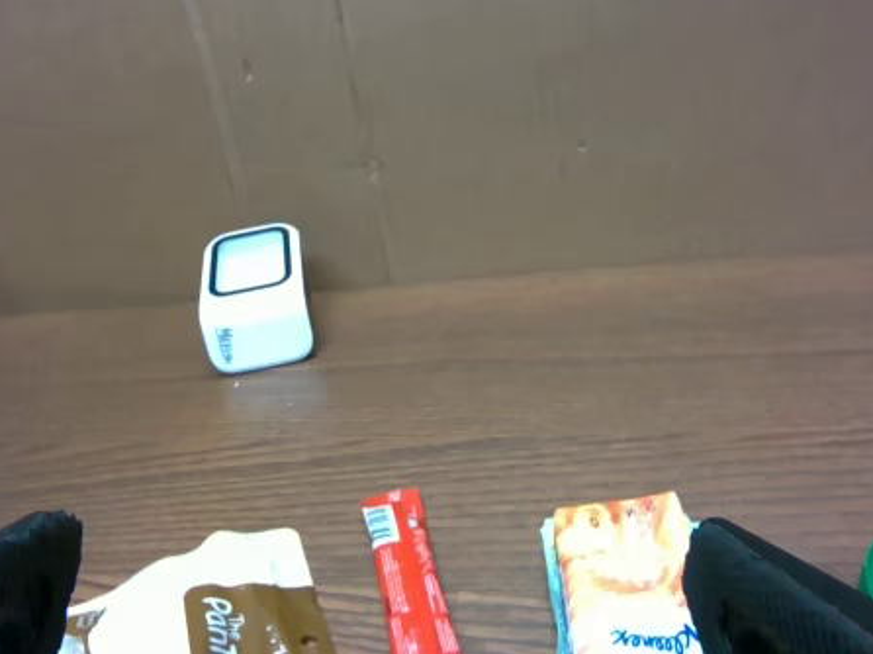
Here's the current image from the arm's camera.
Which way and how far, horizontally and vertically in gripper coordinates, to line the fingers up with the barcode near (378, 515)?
left by 0.4 cm and down by 16.9 cm
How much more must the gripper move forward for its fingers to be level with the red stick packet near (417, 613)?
13.1 cm
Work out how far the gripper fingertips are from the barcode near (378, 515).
25.8 cm
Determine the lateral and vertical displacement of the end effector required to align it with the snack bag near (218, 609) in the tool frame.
left by 7.5 cm and down by 16.8 cm
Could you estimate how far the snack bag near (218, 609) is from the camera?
28.5 cm
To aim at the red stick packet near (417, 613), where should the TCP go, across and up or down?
right by 1.4 cm and down by 16.9 cm
